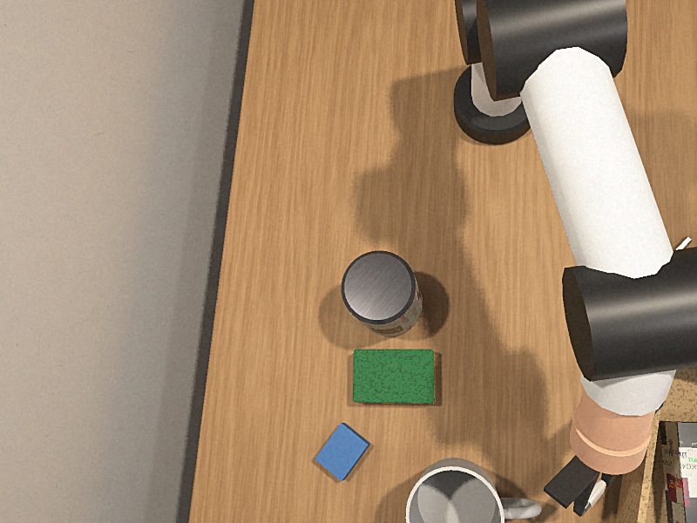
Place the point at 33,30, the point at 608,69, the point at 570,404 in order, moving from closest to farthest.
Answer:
the point at 608,69, the point at 33,30, the point at 570,404

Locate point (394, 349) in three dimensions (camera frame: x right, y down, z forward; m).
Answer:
(0.049, 0.095, 0.681)

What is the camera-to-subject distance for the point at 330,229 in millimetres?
754

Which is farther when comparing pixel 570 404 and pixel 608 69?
pixel 570 404

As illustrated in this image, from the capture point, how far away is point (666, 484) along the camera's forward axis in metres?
0.623

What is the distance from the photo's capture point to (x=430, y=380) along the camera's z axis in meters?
0.666

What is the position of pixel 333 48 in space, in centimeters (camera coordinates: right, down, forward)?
(-2.0, -27.3, 80.9)

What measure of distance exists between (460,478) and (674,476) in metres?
0.203

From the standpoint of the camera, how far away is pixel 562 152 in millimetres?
400

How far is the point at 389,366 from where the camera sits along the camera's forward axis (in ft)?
2.222

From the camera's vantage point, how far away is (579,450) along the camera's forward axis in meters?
0.488

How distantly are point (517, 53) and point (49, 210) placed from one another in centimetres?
45.8

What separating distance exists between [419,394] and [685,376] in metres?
0.272

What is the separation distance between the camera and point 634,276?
0.381 m

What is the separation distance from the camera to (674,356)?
377mm

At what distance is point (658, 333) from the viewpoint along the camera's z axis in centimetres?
37.1

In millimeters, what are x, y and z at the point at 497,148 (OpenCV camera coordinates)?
(174, -132, 740)

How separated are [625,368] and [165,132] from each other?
656 millimetres

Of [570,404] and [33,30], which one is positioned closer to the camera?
[33,30]

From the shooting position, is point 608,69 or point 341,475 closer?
point 608,69

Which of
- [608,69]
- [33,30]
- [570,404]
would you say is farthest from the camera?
[570,404]

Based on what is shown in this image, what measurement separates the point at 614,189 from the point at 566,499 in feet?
0.776

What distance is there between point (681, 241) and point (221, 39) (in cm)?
73.0
